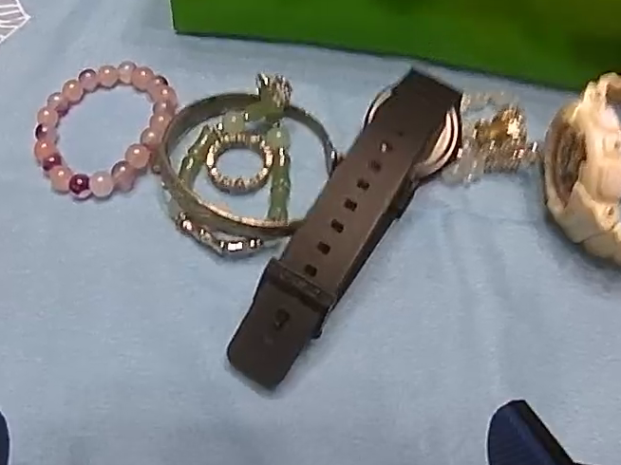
Query: Give a pixel on a long perforated strap, and its distance along the optical axis in m. Not visible? Then just say 'NOT_FOUND'.
Result: 332,226, 0.157 m
